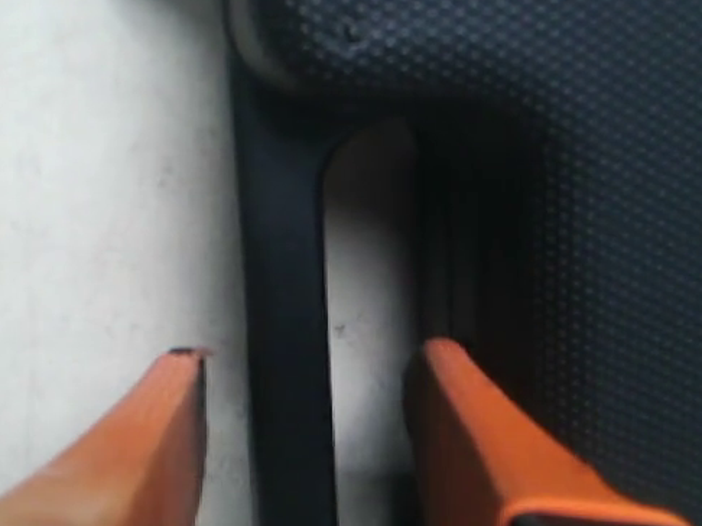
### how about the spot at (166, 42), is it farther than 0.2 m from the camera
no

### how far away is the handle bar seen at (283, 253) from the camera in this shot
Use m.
0.115 m, roughly.

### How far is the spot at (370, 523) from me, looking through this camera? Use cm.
16.4 cm or so.

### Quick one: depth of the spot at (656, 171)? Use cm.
I'd say 11.3 cm.

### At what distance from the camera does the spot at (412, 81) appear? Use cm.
10.0 cm.

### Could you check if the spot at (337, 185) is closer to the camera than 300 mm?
yes

